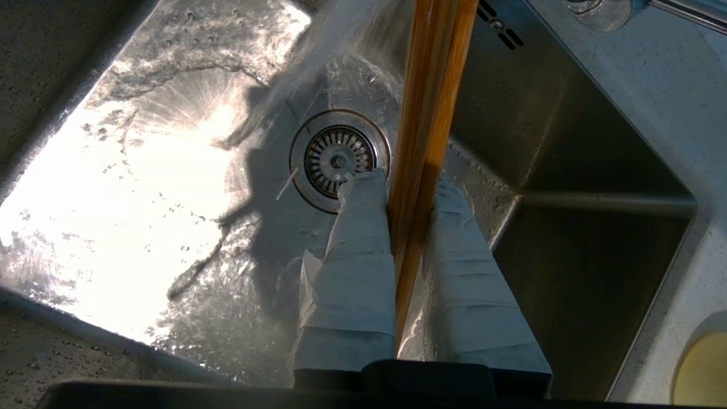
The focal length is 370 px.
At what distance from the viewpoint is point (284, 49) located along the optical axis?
1.294 ft

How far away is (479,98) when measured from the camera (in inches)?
14.85

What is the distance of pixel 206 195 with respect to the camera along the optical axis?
385mm

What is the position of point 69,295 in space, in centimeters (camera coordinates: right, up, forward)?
(-27.9, -8.6, 35.2)

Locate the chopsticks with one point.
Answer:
(426, 130)

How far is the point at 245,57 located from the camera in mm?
382

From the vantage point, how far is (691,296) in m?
0.316

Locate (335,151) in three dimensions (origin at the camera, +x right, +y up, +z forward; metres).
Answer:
(-0.031, 0.060, 0.424)

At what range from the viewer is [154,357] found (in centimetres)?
37.5

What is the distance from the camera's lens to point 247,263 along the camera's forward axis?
0.401m

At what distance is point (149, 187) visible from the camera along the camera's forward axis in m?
0.367

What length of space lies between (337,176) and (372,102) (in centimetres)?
9.5

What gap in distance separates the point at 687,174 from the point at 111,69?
1.740 feet

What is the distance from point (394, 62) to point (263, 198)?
0.690 ft

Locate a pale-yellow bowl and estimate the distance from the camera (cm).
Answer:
[704, 371], 31.9 cm

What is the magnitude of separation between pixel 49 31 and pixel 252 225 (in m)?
0.226
